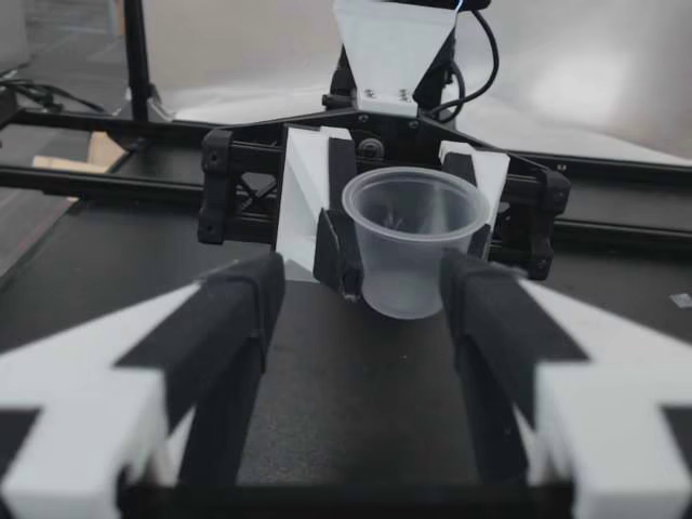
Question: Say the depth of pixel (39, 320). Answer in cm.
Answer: It's roughly 57.5 centimetres from the lens.

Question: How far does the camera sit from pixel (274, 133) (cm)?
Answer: Approximately 31.0 centimetres.

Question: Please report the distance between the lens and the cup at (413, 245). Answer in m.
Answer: The cup at (413, 245) sits about 0.210 metres away.

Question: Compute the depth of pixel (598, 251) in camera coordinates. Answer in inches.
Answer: 29.0 inches or so.

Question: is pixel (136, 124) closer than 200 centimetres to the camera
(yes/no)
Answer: Yes

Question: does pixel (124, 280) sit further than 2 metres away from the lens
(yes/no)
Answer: No

